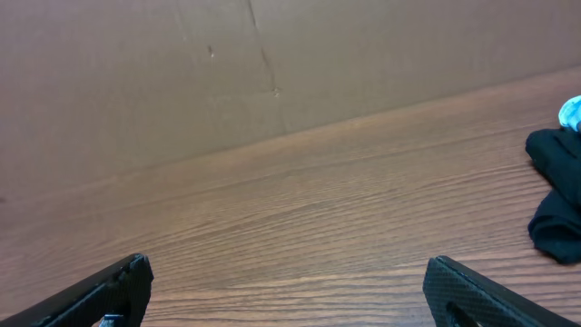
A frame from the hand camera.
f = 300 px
Operator: Along the line the hand is pointing, how far ahead of the fingertips does the black garment @ column 556, row 195 lie? A rough figure will do.
Robot: Approximately 17 cm
Operator: How far do I need to slide sideways to line up with the black garment @ column 556, row 195? A rough figure will do.
Robot: 25 cm to the right
